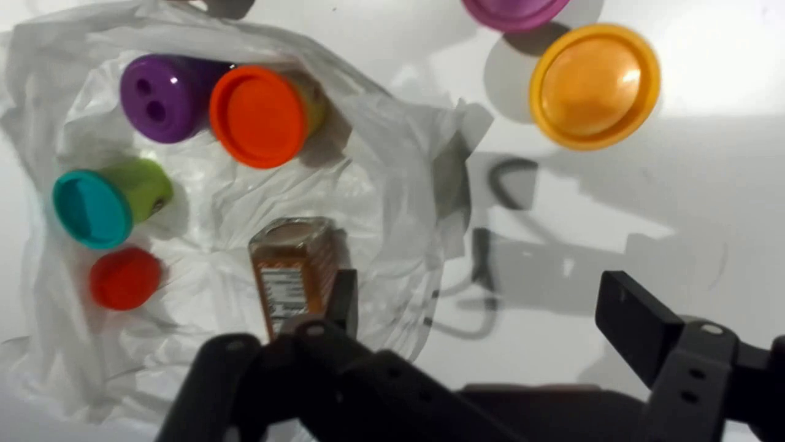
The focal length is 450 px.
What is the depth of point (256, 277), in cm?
28.1
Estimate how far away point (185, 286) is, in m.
0.347
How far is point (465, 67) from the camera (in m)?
0.249
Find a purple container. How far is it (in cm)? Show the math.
Position in the image: (160, 101)
Opposite edges: (119, 91), (207, 105)
Apparent size = √((207 − 119)² + (105 − 91)²) = 89 px
Actual size ≈ 4.6 cm
Distance from the camera = focal length × actual size / apparent size = 450 × 4.6 / 89 = 23.3 cm
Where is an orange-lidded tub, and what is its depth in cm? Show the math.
Position in the image: (260, 116)
Opposite edges: (211, 93), (306, 140)
Apparent size = √((306 − 211)² + (140 − 93)²) = 106 px
Actual size ≈ 5.3 cm
Distance from the camera = focal length × actual size / apparent size = 450 × 5.3 / 106 = 22.5 cm
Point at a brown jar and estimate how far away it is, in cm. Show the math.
Position in the image: (285, 288)
Opposite edges: (256, 283), (338, 264)
Apparent size = √((338 − 256)² + (283 − 264)²) = 84 px
Actual size ≈ 5.4 cm
Distance from the camera = focal length × actual size / apparent size = 450 × 5.4 / 84 = 28.9 cm
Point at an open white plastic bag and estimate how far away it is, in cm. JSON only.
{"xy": [405, 166], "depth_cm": 22.5}
